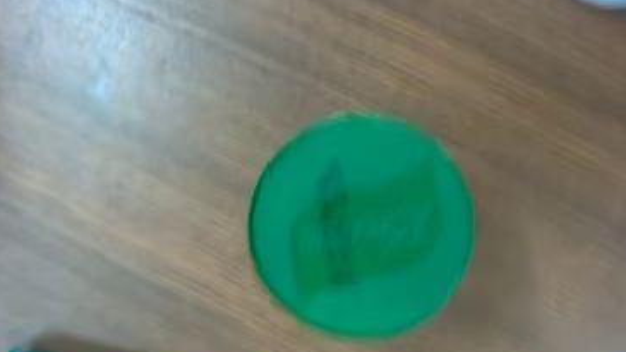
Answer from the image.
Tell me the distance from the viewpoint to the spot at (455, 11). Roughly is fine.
Estimated at 24cm.
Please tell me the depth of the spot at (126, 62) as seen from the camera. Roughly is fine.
25cm.
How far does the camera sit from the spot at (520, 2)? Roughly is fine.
Approximately 24cm.
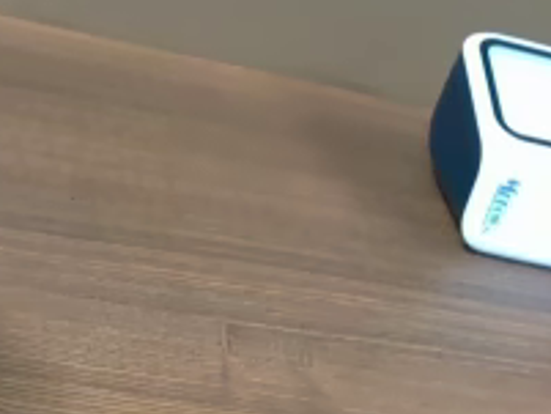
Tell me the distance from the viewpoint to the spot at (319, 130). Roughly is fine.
Estimated at 58cm.
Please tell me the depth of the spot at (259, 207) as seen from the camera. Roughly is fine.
48cm.
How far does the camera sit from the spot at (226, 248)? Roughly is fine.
Approximately 44cm.
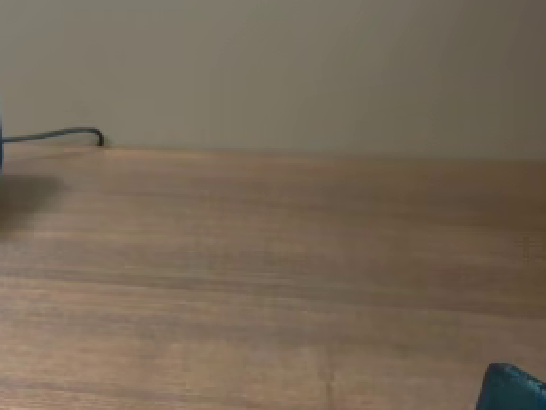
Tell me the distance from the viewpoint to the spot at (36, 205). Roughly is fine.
Estimated at 50cm.
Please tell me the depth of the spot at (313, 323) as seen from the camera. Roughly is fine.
40cm.
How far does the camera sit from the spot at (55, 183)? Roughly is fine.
Approximately 54cm.
